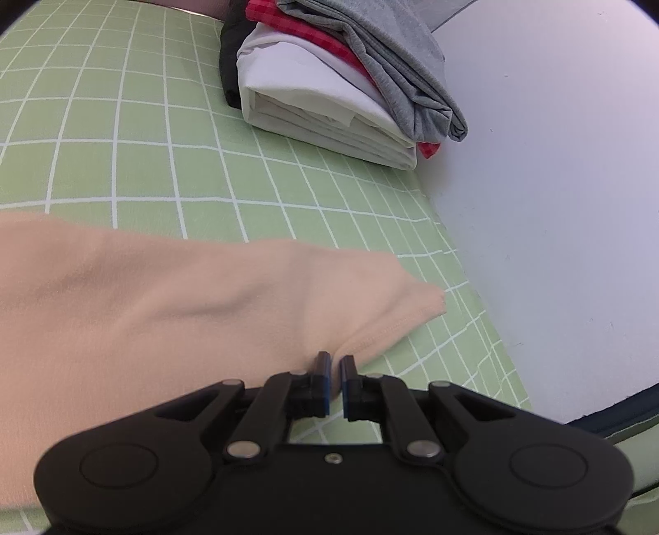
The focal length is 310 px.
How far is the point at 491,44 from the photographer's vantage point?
312mm

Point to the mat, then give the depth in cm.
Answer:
[144, 136], 14.9 cm

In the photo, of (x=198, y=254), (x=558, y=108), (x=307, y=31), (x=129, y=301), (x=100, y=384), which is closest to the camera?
(x=100, y=384)

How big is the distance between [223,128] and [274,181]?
6.1cm

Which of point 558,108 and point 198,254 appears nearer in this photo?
point 198,254

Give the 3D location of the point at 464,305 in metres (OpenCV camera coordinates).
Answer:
(0.153, 0.026, 0.345)

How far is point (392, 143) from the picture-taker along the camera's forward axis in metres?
0.30

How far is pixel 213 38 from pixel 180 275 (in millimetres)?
337

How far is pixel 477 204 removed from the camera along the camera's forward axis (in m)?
0.38

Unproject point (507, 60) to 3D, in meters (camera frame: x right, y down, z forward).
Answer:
(0.248, -0.323, 0.303)

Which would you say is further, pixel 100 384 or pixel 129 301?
pixel 129 301

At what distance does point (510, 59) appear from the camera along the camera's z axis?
29.9 centimetres

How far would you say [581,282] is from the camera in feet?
0.95

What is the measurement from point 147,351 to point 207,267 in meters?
0.05

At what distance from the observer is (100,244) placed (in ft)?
0.31

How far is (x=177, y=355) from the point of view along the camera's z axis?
103 mm

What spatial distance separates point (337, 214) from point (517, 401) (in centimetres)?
33.2

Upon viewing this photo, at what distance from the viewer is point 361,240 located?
0.25m
